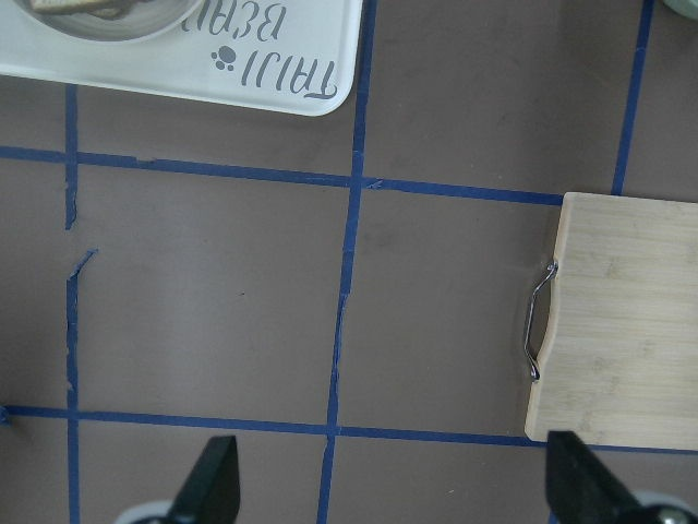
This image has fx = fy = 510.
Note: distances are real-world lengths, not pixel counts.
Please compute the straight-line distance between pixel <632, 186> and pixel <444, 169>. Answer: 17.2 centimeters
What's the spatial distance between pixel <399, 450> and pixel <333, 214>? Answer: 24.0 centimeters
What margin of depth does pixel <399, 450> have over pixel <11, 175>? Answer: 6.6 centimeters
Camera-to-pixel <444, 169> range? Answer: 44.8 centimeters
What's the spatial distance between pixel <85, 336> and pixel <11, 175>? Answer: 15.3 centimeters
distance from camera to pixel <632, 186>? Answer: 45.7 centimeters
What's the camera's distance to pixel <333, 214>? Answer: 45.1 centimeters
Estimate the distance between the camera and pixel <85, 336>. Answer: 45.8 centimeters
